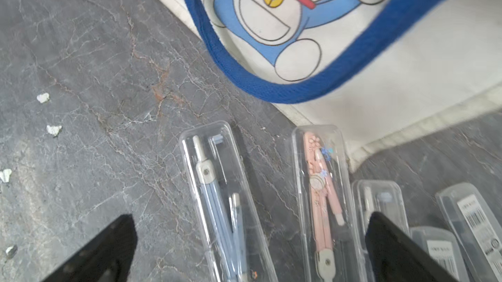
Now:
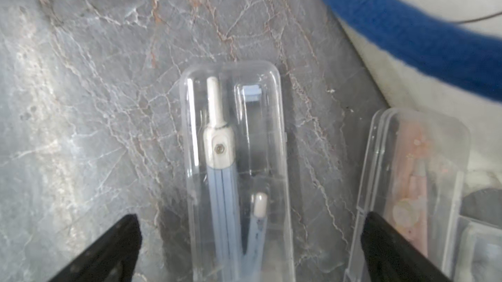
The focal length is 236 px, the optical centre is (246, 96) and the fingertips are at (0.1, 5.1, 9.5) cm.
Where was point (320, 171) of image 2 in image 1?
[269, 175]
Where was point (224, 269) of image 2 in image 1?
[223, 248]
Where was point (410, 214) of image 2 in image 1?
[320, 181]
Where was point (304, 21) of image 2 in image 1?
[239, 96]
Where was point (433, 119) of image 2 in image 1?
[317, 126]
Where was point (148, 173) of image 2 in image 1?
[168, 200]
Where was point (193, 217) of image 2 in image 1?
[199, 221]
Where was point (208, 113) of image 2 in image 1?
[196, 155]
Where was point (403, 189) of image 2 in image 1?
[312, 168]
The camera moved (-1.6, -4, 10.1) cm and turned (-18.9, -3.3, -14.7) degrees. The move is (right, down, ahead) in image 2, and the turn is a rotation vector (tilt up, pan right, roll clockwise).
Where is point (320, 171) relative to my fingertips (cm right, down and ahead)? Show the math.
Same point in image 1: (269, 175)
Lens distortion: small
Corrected for the turn = (269, 175) rotated by (18.9, 3.3, 14.7) degrees = (271, 100)
Disparity in y = 100 - 171 = -71 px
Pixels from centre = 100 - 96 = 4 px
Depth = (focal length * move down - pixels from centre * move ahead) / disparity = (236 * (-4) - 4 * 10.1) / (-71) = (-944 - 40.4) / (-71) = -984.4 / (-71) = 13.9 cm
Right of the camera ≈ 4.4 cm
Down from the camera ≈ 4.1 cm
From the fingertips = (right, down, depth) - fingertips = (4.4, 4.1, 13.9) - (0.1, 5.1, 9.5) = (4.3, -1.0, 4.4) cm
Between the fingers? no
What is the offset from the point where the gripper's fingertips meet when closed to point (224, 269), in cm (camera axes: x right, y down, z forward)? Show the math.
Same point in image 1: (223, 248)
Lens distortion: small
Corrected for the turn = (223, 248) rotated by (18.9, 3.3, 14.7) degrees = (215, 147)
Disparity in y = 147 - 269 = -122 px
Pixels from centre = 147 - 96 = 51 px
Depth = (focal length * move down - pixels from centre * move ahead) / disparity = (236 * (-4) - 51 * 10.1) / (-122) = (-944 - 515.1) / (-122) = -1459.1 / (-122) = 12.0 cm
Right of the camera ≈ -1.1 cm
Down from the camera ≈ 8.2 cm
From the fingertips = (right, down, depth) - fingertips = (-1.1, 8.2, 12.0) - (0.1, 5.1, 9.5) = (-1.2, 3.1, 2.5) cm
Between the fingers? no
